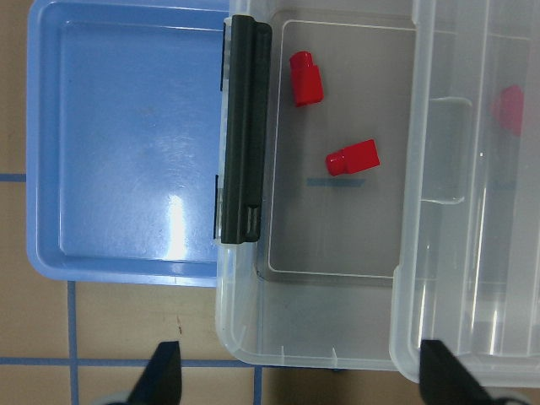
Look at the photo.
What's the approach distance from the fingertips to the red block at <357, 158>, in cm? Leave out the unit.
30
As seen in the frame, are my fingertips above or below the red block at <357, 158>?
below
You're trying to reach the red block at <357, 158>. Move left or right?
right
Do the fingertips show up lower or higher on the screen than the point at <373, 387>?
higher
